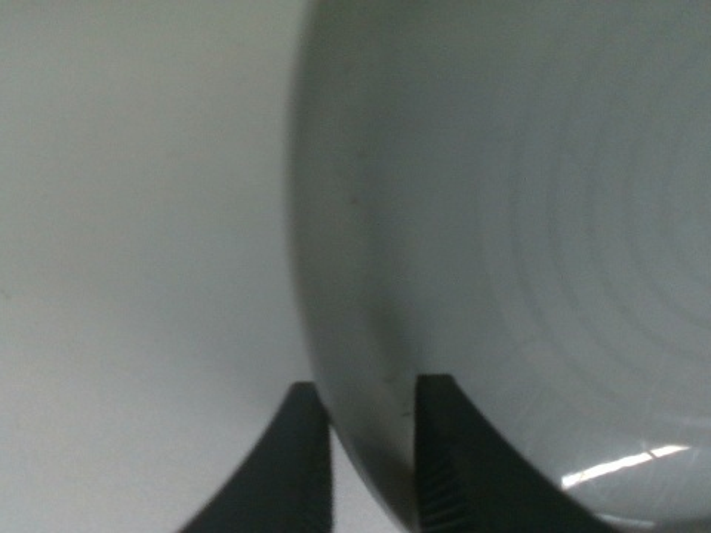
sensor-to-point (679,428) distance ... 13 cm.
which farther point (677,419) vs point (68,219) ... Point (677,419).
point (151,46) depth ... 10 cm.
